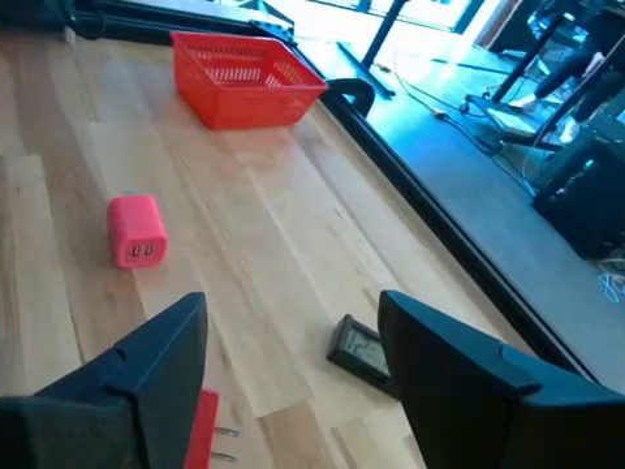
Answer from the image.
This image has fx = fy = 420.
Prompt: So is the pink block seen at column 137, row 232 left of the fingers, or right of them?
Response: left

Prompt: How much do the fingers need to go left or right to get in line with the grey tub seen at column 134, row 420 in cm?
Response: not in this picture

